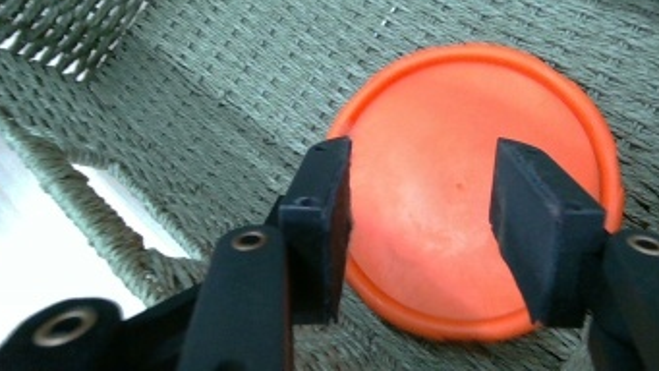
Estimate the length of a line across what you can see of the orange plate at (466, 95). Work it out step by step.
True size ≈ 14.1 cm
Edge pixels: (461, 44), (497, 338)
Size in the image = √((497 - 461)² + (338 - 44)²) = 296 px
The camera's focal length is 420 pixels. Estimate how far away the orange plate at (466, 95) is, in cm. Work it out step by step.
Distance = focal length × true size / size in the image = 420 × 14.1 / 296 = 20.0 cm
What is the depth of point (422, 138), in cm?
21.7
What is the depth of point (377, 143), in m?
0.223
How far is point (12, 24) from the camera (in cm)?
26.9
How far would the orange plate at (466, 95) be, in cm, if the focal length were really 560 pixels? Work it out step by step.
Distance = focal length × true size / size in the image = 560 × 14.1 / 296 = 26.7 cm
